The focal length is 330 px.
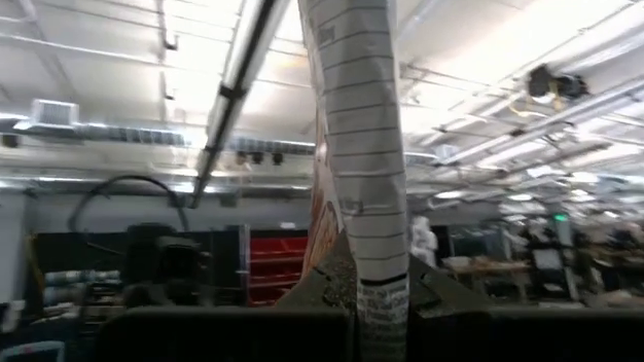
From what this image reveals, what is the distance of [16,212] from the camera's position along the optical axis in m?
4.129

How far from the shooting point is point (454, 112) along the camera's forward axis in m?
4.022

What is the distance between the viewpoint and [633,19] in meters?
2.653

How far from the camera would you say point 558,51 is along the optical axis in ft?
9.870

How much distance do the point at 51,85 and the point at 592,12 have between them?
4790 millimetres

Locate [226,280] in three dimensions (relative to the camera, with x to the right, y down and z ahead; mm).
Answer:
(-1088, 1138, 3798)

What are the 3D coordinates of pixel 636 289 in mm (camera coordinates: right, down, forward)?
(1908, 659, 1969)

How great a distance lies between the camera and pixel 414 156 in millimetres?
4652

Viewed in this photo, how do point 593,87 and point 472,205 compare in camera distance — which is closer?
point 593,87

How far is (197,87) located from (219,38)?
0.687 m

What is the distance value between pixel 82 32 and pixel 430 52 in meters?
2.966

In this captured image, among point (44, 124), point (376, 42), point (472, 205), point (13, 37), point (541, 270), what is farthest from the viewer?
point (472, 205)

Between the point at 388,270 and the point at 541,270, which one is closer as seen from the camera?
the point at 388,270

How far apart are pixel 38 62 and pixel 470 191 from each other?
212.94 inches

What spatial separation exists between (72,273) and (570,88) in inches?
185.25

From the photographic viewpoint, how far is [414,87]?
11.835 ft

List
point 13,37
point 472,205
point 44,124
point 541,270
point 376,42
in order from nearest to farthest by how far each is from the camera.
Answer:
point 376,42 → point 13,37 → point 44,124 → point 541,270 → point 472,205

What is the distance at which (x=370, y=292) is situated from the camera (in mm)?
63

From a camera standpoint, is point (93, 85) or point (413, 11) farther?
point (93, 85)

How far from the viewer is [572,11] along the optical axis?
2.613 m

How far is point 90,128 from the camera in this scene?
3.296 meters

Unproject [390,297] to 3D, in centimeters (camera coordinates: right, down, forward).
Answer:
(1.3, 2.2, 6.2)

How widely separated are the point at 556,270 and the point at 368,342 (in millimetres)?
5608
